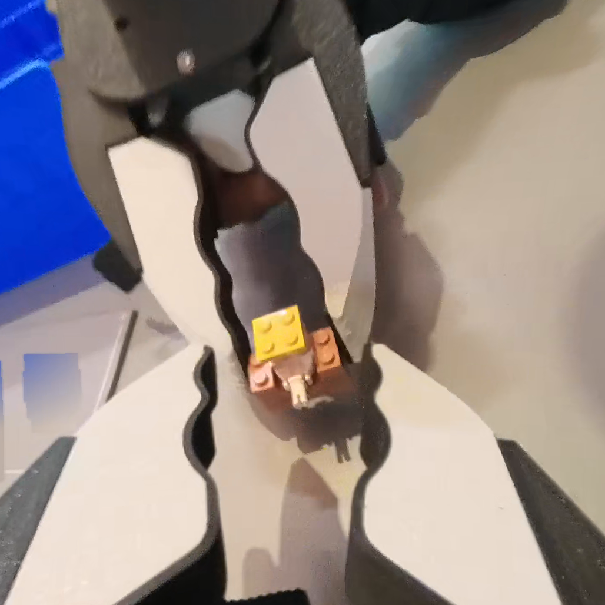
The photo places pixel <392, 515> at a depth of 71 millimetres.
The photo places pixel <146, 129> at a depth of 173 millimetres.
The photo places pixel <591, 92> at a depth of 243 millimetres.
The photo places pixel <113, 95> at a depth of 162 millimetres.
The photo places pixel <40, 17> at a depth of 397 millimetres.
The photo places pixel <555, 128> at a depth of 238 millimetres.
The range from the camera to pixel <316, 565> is 150 millimetres.
